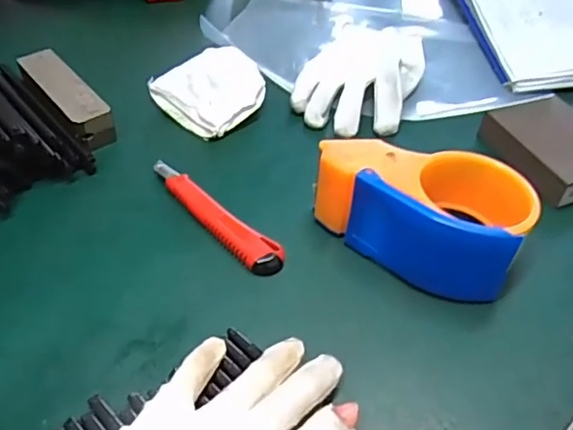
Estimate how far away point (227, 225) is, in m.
0.39
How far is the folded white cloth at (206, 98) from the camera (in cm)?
48.8
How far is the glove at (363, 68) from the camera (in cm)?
51.3
